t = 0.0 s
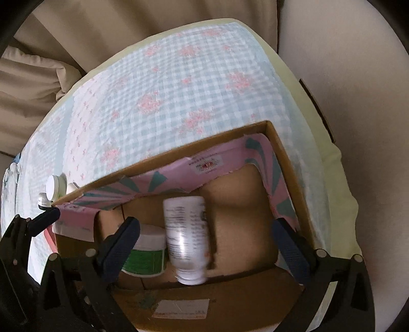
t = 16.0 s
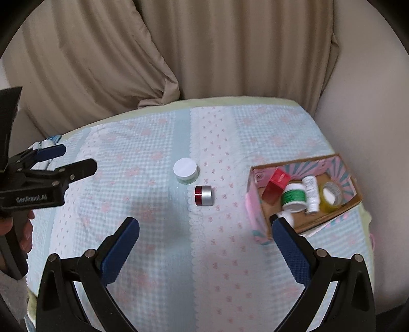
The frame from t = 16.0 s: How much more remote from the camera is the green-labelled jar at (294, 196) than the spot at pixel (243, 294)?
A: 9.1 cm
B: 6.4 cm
B: 6.4 cm
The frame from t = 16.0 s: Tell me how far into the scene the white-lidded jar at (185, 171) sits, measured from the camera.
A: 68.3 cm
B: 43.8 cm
B: 43.8 cm
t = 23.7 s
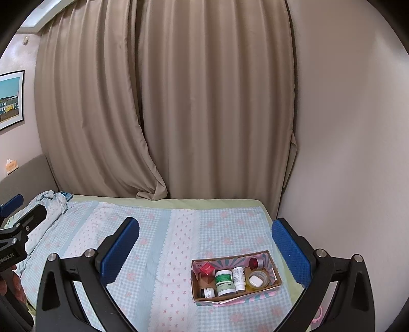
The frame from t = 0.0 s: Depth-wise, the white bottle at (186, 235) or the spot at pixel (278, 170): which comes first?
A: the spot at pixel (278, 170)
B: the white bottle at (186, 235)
A: the spot at pixel (278, 170)
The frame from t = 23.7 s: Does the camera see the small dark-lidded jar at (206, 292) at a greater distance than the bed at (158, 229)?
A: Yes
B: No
B: No
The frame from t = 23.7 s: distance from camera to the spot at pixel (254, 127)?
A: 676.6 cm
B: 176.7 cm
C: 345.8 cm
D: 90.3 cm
D: 90.3 cm
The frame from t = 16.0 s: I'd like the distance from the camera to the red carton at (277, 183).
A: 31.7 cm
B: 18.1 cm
A: 31.7 cm
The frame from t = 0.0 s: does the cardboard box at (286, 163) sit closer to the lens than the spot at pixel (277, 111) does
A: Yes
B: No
A: Yes
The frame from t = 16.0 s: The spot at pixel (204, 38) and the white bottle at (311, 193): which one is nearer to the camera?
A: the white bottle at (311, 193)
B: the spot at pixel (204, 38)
A: the white bottle at (311, 193)
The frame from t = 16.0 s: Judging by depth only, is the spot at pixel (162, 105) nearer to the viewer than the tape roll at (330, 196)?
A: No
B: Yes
A: No
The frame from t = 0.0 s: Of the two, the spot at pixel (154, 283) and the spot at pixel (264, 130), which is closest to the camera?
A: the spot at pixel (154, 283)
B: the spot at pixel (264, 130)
B: the spot at pixel (264, 130)
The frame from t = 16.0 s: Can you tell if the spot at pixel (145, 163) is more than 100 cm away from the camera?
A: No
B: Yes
A: No
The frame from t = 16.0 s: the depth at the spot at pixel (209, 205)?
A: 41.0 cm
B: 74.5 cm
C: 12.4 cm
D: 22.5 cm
A: 41.0 cm
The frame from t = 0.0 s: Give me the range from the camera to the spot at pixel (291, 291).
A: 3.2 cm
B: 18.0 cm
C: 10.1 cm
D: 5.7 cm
C: 10.1 cm
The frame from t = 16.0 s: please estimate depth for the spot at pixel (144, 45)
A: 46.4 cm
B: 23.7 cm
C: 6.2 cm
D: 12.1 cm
A: 46.4 cm
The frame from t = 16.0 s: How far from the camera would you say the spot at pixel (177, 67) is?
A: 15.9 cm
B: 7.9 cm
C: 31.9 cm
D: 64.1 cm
D: 64.1 cm
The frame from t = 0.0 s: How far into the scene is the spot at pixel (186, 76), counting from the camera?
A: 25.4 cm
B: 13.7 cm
A: 25.4 cm
